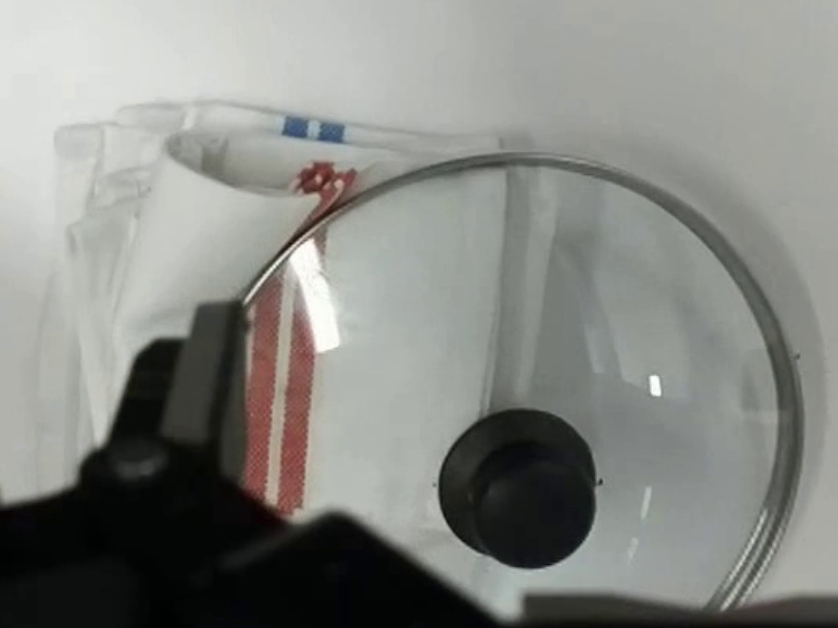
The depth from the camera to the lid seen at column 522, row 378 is 45.8 cm.
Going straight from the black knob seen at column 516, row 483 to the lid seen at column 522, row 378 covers 5.3 cm.
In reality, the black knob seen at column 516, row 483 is 5.7 cm wide.
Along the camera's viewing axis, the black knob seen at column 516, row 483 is 41.7 cm out.
